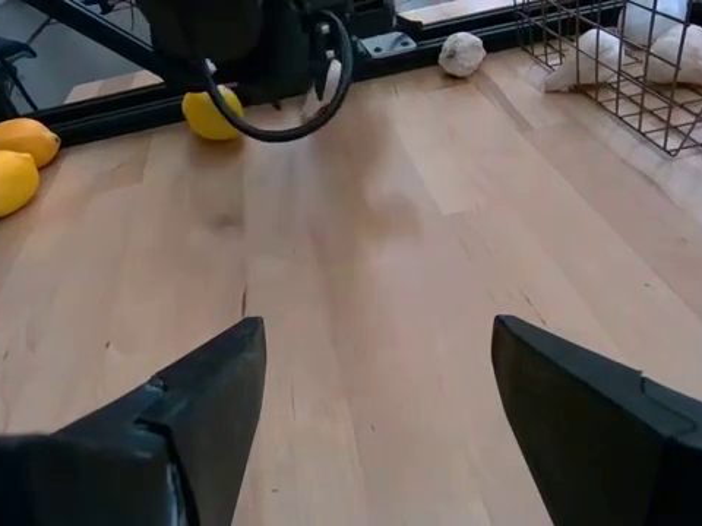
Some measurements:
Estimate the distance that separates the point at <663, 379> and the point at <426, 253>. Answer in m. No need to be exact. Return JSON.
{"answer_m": 0.14}
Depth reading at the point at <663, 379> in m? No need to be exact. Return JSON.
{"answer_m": 0.23}
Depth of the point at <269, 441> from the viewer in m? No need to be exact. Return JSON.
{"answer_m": 0.23}
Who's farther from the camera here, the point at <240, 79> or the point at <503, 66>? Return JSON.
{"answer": "point at <503, 66>"}
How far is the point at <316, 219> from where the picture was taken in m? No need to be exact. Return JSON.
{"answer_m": 0.35}
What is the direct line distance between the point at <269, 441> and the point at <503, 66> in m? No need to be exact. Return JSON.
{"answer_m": 0.44}
